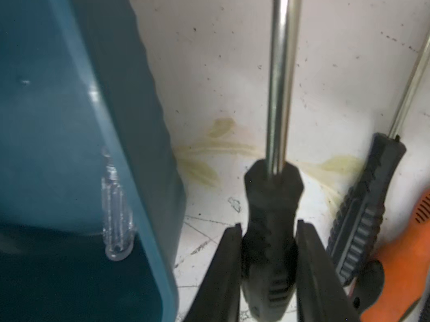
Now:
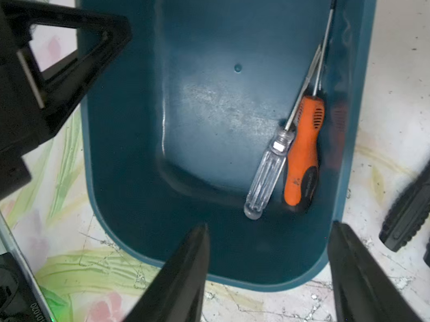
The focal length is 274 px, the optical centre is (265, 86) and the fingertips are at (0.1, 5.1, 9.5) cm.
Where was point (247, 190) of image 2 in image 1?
[101, 227]
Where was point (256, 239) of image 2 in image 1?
[120, 290]
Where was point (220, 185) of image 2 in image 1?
[69, 228]
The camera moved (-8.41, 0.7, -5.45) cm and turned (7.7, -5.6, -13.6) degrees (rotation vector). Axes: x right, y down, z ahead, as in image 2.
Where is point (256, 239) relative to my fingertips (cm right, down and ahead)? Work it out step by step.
Match in image 1: (120, 290)
Lens distortion: small
Without the rotation = (120, 290) rotated by (-7.7, 5.6, 13.6) degrees = (90, 298)
Shift in x = 90 - 256 = -166 px
Pixels from centre = 90 - 265 = -175 px
Depth = (focal length × move right - pixels from centre × move ahead) / shift = (274 × (-8.41) - (-175) × (-5.45)) / (-166) = (-2304.34 - 953.75) / (-166) = -3258.09 / (-166) = 19.6 cm
Right of the camera ≈ -0.6 cm
Down from the camera ≈ 10.2 cm
From the fingertips = (right, down, depth) - fingertips = (-0.6, 10.2, 19.6) - (0.1, 5.1, 9.5) = (-0.7, 5.1, 10.1) cm
Would closing now pinch that exact spot? no
